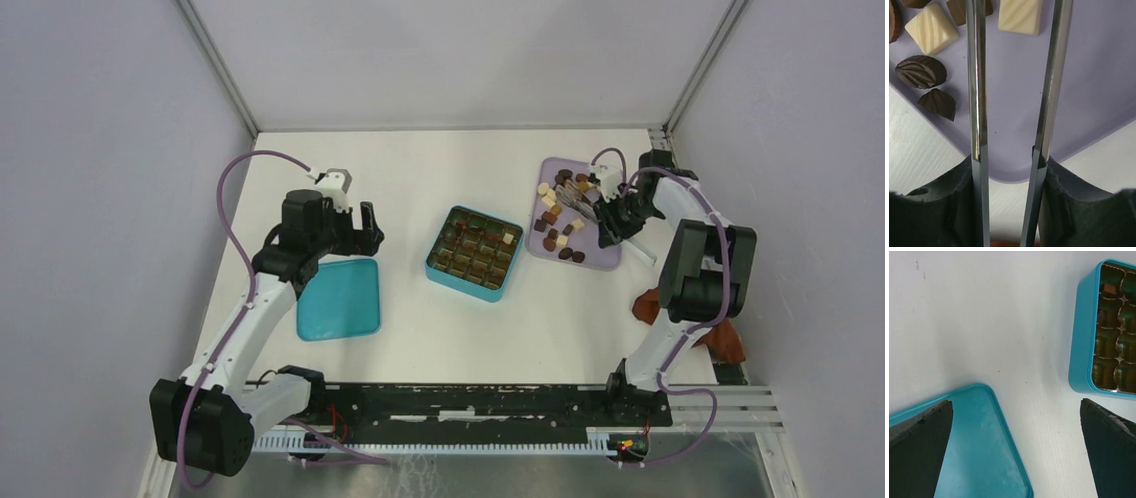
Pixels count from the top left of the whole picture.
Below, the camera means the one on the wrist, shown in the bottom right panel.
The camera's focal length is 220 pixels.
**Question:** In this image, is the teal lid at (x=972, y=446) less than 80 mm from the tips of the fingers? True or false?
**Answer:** False.

